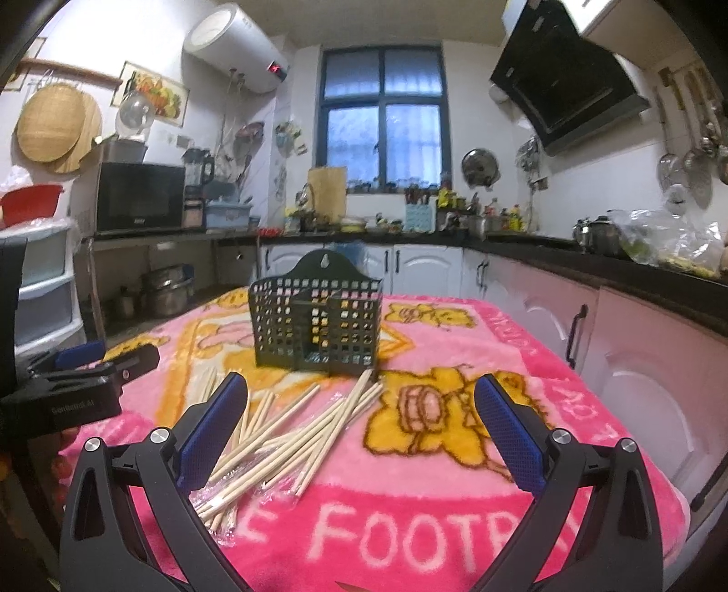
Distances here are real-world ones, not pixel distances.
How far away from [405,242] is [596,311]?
1262 millimetres

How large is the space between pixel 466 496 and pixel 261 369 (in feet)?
0.993

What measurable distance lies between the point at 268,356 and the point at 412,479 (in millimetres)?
259

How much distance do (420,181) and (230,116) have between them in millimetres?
1569

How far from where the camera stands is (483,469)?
7.35 inches

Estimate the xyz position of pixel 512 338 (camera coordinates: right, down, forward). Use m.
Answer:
(0.288, 0.075, 0.475)

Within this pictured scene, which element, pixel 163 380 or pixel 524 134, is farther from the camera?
pixel 524 134

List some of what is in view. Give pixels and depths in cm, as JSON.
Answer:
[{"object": "pink blanket", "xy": [455, 524], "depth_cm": 13.7}]

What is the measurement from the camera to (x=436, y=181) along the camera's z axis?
2.041m

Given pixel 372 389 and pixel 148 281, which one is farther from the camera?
pixel 148 281

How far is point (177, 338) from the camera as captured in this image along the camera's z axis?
450mm

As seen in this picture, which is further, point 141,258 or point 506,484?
point 141,258

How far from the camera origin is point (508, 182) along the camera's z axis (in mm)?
1810

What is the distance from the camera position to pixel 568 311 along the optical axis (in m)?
0.442

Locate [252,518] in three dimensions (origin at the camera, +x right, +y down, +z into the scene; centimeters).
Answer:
(-7.6, 15.2, 13.8)

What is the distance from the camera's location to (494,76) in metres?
1.065

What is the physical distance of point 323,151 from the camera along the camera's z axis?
2.151 meters

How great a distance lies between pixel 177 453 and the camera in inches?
2.25
